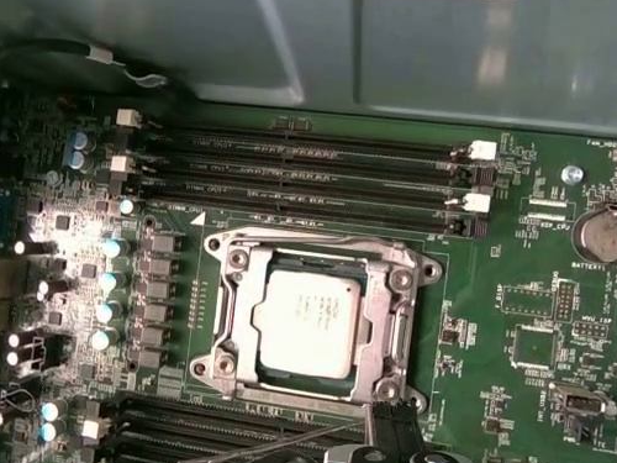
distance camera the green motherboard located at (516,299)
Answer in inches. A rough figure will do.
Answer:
Close to 8 inches.
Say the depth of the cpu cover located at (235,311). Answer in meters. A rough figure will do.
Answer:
The depth is 0.21 meters.
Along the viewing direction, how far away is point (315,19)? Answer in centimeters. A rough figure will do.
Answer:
Roughly 13 centimeters from the viewpoint.
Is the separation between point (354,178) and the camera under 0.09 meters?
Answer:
No
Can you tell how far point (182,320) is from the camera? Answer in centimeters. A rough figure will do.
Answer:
22 centimeters from the camera.
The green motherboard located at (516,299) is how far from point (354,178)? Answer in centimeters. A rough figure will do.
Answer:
Somewhere around 8 centimeters.
